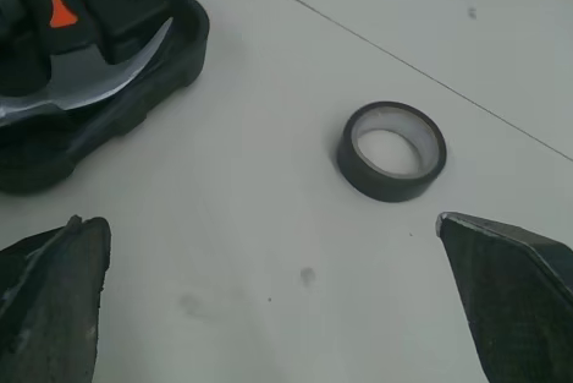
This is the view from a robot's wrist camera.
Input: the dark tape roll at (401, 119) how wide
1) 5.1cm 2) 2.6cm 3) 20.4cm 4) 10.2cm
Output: 1
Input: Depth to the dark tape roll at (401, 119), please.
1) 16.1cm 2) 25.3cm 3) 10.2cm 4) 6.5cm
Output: 2
